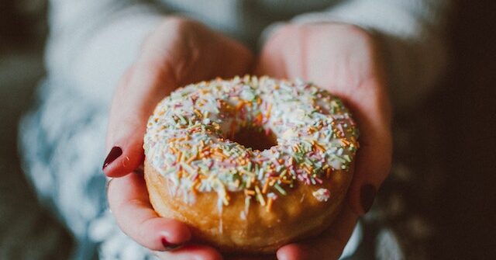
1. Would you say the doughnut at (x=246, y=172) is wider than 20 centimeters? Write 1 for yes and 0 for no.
0
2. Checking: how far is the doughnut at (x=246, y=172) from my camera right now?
Approximately 30.7 centimeters.
